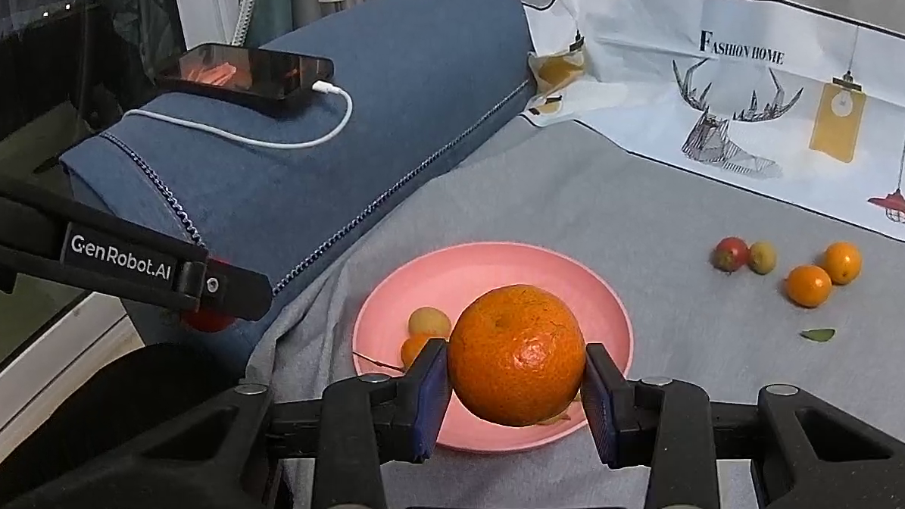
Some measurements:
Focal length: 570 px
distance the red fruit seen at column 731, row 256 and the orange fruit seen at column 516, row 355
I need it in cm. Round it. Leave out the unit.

41

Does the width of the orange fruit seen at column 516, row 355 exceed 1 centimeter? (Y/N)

Y.

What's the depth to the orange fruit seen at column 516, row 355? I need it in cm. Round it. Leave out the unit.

12

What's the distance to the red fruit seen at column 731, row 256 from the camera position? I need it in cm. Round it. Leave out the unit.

48

